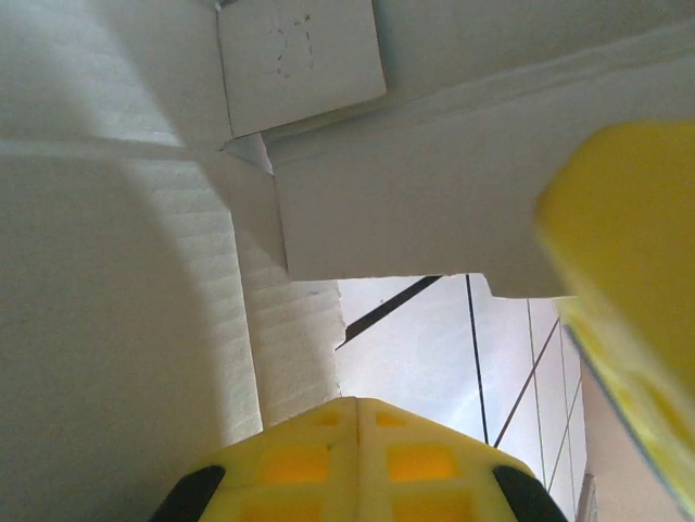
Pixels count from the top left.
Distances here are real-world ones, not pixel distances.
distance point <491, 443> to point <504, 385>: 3.3 cm
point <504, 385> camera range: 22.9 cm
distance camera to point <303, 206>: 9.2 cm
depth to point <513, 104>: 6.6 cm
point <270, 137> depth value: 9.1 cm
